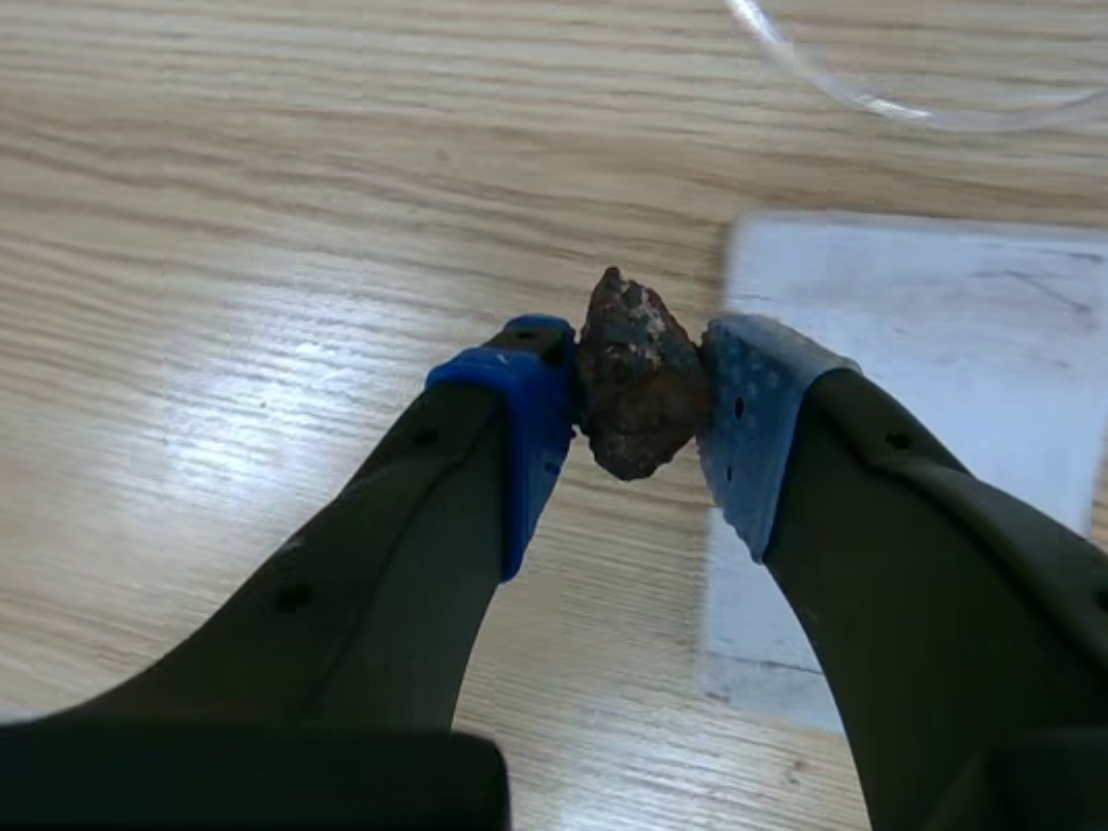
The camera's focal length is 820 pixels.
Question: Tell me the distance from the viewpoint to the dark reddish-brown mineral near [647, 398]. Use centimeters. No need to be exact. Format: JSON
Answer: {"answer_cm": 13}

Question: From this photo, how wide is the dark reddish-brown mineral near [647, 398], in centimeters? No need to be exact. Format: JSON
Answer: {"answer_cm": 2}

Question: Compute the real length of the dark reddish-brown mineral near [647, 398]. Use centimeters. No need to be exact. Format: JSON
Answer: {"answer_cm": 3}

